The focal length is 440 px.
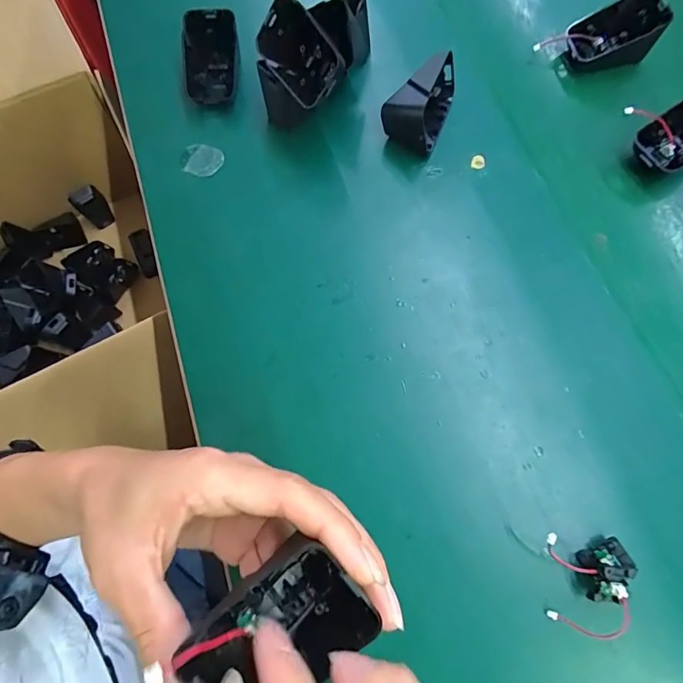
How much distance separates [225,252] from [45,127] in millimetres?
430

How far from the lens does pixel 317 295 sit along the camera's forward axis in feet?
1.04

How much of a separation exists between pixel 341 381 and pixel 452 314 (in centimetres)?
9.0

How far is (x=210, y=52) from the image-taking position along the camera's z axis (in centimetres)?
36.6

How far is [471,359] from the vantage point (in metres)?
0.29

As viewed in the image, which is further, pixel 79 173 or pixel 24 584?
pixel 79 173

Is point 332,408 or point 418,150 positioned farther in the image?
point 418,150

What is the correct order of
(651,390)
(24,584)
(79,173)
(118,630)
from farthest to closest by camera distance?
1. (79,173)
2. (118,630)
3. (651,390)
4. (24,584)

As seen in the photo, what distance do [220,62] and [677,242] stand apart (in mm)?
392

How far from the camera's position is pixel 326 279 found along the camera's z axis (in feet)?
1.05

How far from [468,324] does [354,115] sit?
0.21 m

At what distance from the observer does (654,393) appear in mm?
286

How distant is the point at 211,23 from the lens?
351 mm

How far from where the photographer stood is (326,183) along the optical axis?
13.84 inches

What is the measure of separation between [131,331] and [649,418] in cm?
42.8

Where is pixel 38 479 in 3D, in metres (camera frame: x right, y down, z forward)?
(-0.162, 0.074, 0.233)

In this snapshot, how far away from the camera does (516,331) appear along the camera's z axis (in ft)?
0.98

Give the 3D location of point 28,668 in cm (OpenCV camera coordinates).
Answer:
(-19.7, 20.7, 27.6)

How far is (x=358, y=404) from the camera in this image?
0.962 ft

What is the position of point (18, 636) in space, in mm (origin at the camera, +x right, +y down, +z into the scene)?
(-212, 193, 287)

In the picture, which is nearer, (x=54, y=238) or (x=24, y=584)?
(x=24, y=584)

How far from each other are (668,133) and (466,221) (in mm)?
168

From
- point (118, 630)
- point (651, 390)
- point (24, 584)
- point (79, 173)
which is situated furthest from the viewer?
point (79, 173)
